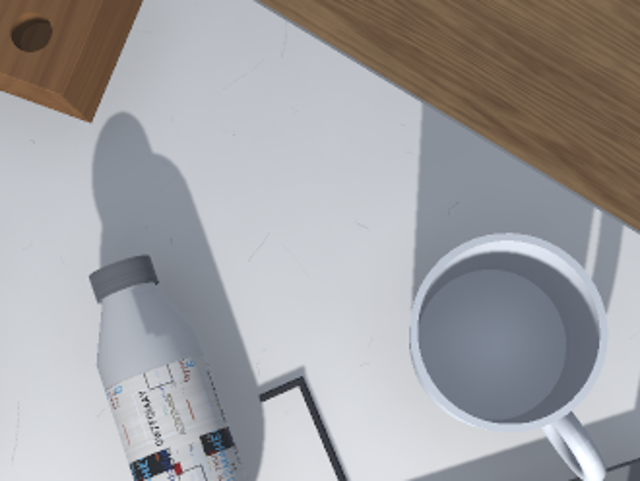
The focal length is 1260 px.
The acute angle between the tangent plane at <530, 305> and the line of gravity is 90°.
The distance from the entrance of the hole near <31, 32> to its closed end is 1.6 centimeters.
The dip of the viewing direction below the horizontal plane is 82°.
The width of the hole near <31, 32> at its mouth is 1.9 centimeters.
